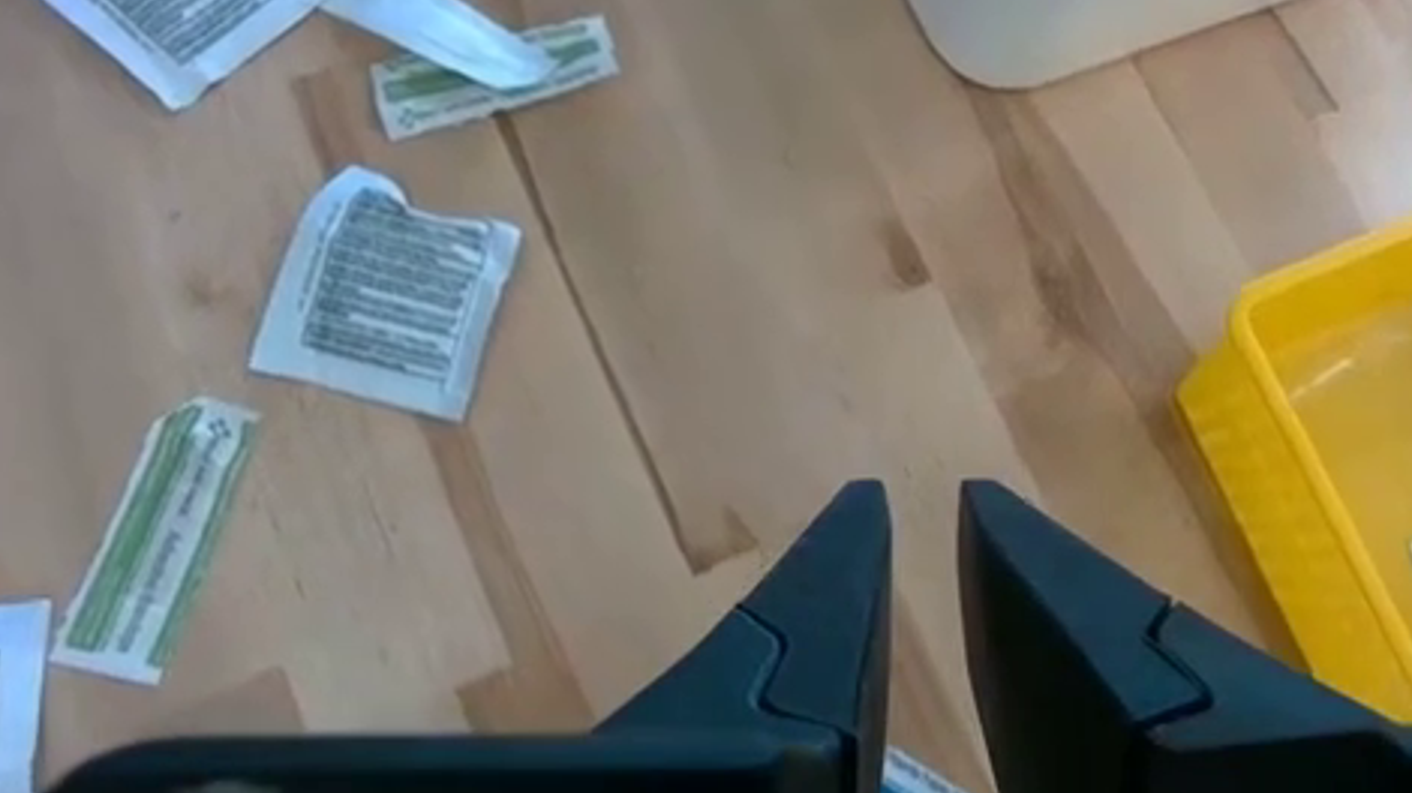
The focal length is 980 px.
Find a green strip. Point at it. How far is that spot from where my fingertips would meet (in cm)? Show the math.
Where the fingertips would meet: pixel (945, 532), depth: about 10.9 cm
Green strip: pixel (130, 536), depth: about 21.1 cm
Ahead = object depth - fingertip depth = 21.1 - 10.9 = 10.2 cm
Right of the fingertips: about -16.7 cm
Down from the fingertips: about 1.9 cm
Total distance = sqrt(ahead^2 + right^2 + down^2) = sqrt(10.2^2 + (-16.7)^2 + 1.9^2) = 19.7 cm
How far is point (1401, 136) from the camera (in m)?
0.301
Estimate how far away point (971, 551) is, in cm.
9.8
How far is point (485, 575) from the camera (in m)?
0.222
